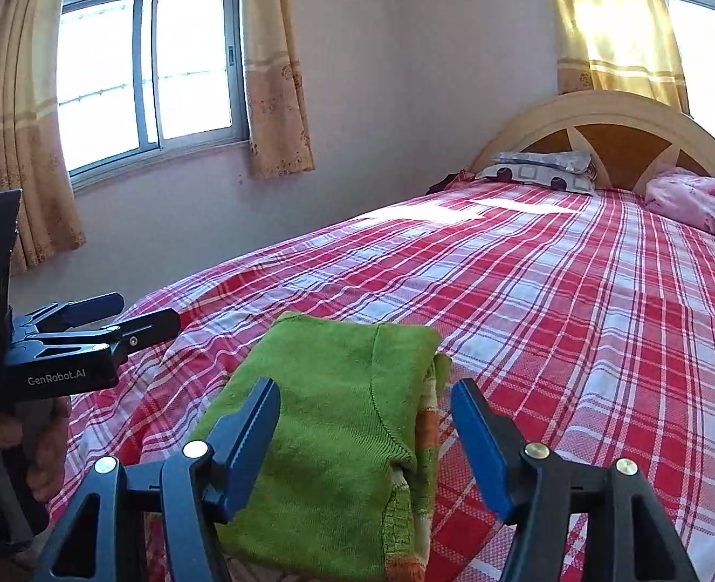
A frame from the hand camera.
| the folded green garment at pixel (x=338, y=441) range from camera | 20.9 cm. |
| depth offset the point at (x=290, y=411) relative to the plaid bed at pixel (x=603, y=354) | -6.8 cm. |
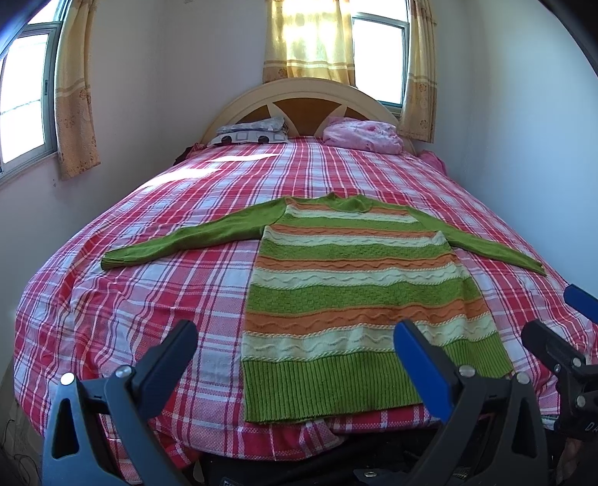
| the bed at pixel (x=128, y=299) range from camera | 30.6 cm. |
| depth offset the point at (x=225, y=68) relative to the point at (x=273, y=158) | 44.8 cm. |
